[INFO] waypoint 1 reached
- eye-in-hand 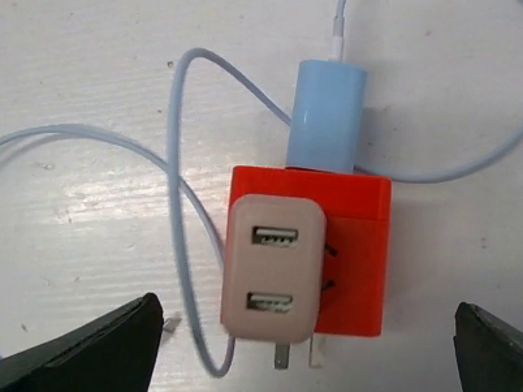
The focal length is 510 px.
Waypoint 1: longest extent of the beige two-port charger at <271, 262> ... 4.0cm
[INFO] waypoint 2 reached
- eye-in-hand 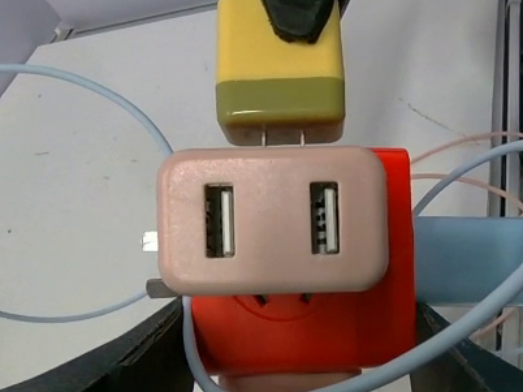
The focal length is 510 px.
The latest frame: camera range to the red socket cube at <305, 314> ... 12.6cm
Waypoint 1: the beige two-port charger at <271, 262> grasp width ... 2.7cm
